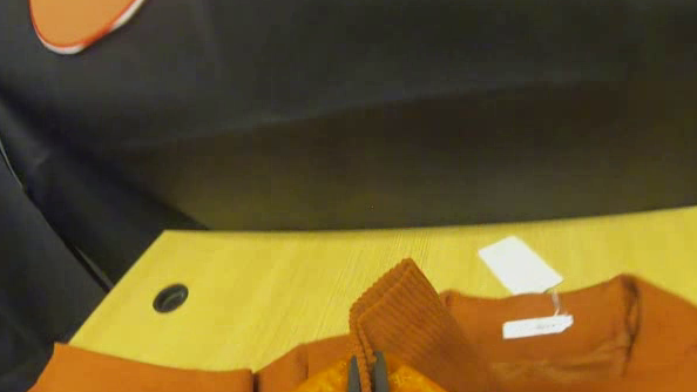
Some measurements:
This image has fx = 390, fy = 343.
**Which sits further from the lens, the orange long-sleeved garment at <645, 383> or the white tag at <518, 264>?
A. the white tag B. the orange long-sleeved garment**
A

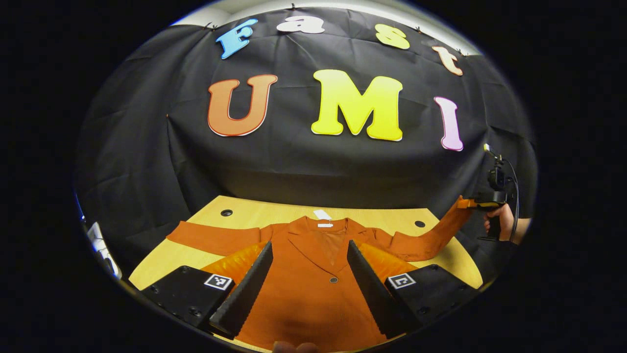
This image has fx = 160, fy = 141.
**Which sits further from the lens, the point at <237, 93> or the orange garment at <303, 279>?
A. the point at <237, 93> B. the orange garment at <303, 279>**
A

